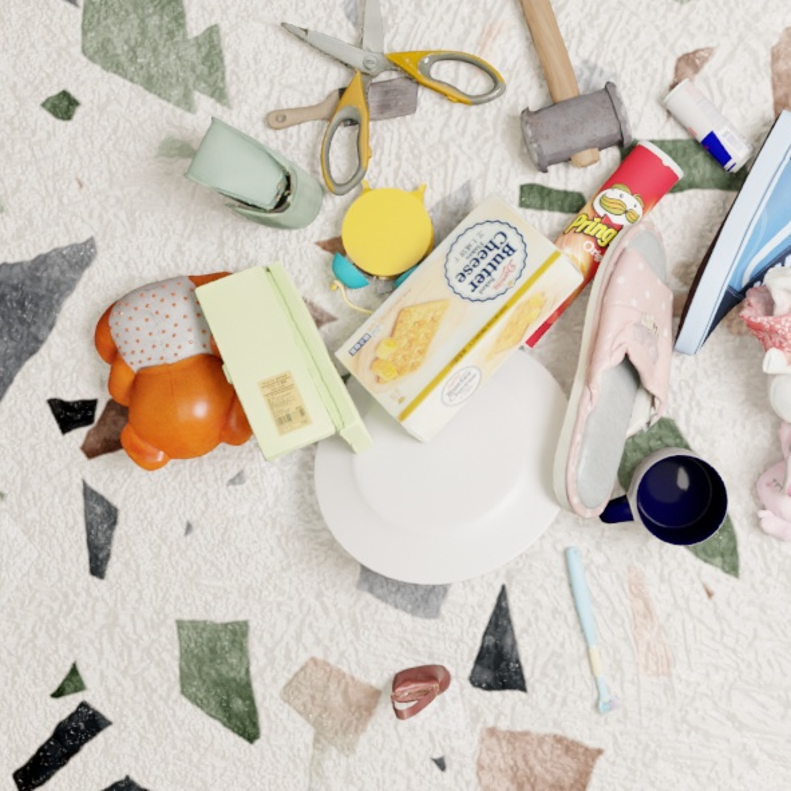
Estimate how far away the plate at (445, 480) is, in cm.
109.6
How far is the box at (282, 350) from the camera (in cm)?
109.5
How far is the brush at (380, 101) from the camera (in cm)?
117.9
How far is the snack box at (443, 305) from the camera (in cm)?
109.3
